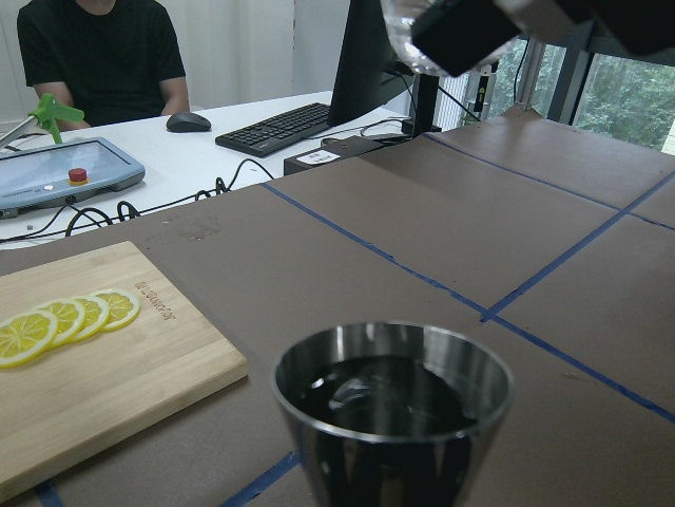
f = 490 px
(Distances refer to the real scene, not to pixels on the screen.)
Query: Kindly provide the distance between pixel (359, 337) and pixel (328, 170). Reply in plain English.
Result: roughly 69.6 cm
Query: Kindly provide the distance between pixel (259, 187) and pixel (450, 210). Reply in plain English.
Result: roughly 28.2 cm
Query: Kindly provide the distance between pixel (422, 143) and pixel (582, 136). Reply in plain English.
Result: roughly 40.1 cm
